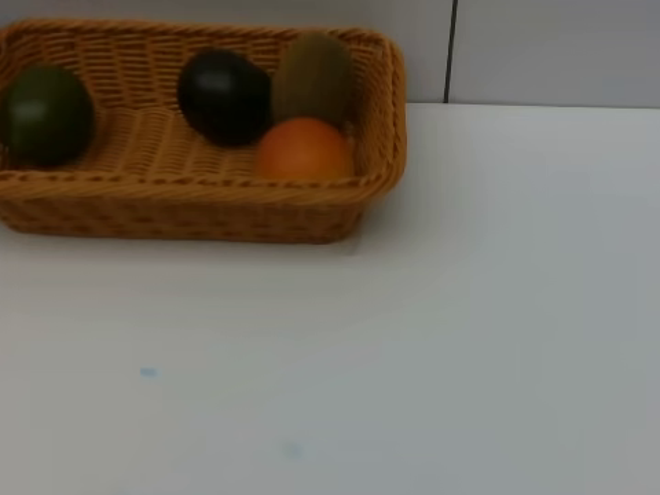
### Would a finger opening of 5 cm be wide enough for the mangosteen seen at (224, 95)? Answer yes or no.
no

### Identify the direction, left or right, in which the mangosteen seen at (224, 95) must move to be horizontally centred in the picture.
right

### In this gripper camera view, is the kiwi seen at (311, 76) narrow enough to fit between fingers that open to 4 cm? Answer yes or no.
no

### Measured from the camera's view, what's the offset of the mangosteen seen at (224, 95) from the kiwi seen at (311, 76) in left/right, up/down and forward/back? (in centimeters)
left: 6.1 cm; down: 1.4 cm; back: 0.2 cm

